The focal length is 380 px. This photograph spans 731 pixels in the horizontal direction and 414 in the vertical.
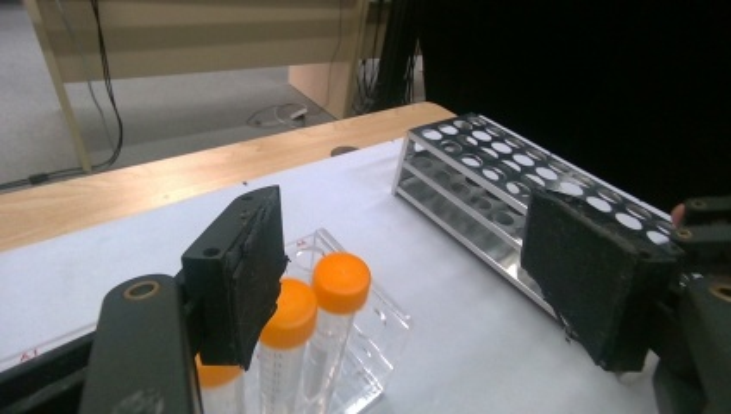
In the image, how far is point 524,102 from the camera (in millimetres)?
1168

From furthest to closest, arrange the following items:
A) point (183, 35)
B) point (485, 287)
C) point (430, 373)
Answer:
point (183, 35)
point (485, 287)
point (430, 373)

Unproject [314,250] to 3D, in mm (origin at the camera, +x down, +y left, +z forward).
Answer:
(24, 28, 208)

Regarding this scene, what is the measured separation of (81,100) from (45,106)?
0.148 metres

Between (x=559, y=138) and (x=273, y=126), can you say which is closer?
(x=559, y=138)

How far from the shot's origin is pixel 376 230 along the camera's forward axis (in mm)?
338

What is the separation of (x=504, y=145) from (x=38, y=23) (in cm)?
137.5

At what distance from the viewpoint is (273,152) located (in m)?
0.449

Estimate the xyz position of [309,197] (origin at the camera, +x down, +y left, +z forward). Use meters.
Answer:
(-0.009, 0.053, 0.359)

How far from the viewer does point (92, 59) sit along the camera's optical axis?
118.6cm

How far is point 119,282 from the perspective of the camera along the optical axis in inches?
9.96

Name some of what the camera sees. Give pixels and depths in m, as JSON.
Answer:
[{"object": "orange caps", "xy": [342, 282], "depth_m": 0.130}]

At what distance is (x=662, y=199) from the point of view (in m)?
0.954

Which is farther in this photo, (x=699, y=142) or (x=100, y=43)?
(x=100, y=43)

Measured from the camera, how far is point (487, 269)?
0.321 m

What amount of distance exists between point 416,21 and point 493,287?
52.46 inches

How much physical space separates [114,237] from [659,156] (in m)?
1.139

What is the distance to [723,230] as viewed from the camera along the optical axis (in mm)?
155
